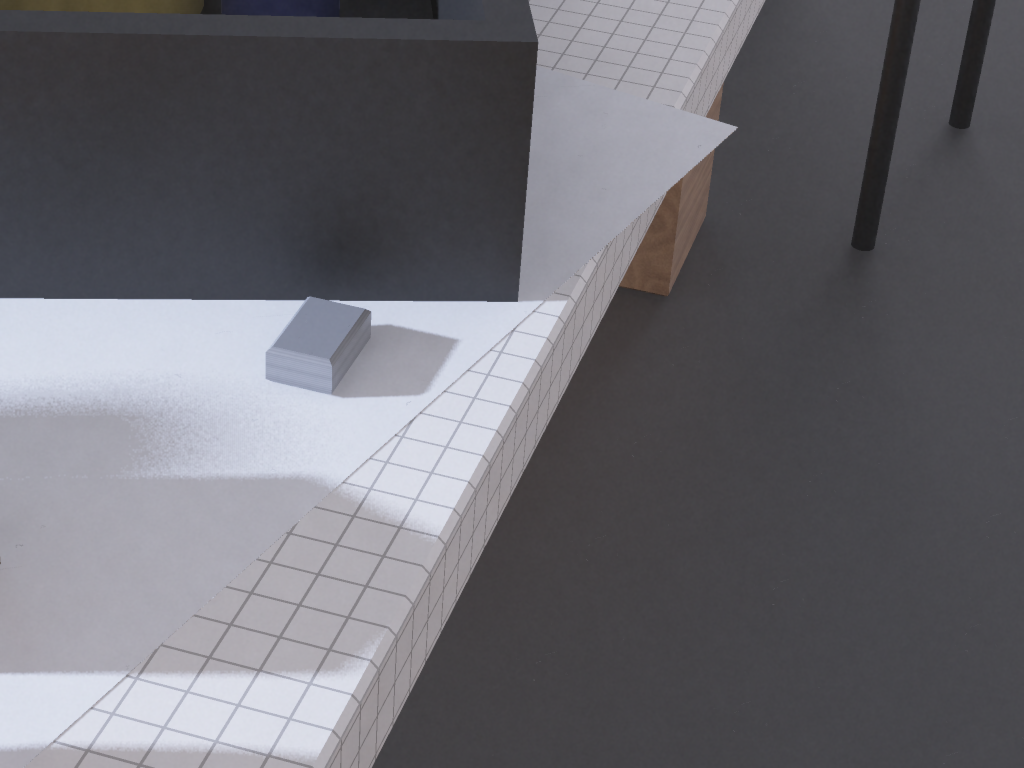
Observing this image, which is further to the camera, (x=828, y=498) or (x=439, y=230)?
(x=828, y=498)

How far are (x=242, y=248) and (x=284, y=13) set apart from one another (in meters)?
0.150

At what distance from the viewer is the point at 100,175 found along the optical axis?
1.725ft

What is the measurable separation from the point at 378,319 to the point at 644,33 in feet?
0.668

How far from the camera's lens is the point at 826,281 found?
2428 millimetres

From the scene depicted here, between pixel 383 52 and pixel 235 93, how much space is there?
38 mm

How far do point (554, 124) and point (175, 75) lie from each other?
6.42 inches

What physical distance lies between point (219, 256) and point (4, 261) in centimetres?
5.4

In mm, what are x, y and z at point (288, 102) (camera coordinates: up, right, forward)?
(69, -55, 519)

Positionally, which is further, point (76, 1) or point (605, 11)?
point (605, 11)

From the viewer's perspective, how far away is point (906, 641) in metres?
1.907

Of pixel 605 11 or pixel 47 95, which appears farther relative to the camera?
pixel 605 11

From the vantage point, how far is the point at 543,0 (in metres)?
0.722

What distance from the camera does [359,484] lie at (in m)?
0.488

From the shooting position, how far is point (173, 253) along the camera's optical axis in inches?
21.27

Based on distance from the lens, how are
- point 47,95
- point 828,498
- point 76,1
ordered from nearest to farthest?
point 47,95
point 76,1
point 828,498

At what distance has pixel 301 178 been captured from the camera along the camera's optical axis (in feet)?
1.743

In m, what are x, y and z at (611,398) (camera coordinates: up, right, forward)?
(-0.015, 0.104, 2.200)

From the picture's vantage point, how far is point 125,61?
50.9 cm

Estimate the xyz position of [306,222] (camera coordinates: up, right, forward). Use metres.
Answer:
(0.041, -0.053, 0.539)

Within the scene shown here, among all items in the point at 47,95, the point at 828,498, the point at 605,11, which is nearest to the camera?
the point at 47,95

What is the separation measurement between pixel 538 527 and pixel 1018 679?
0.464m

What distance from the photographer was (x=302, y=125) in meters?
0.523
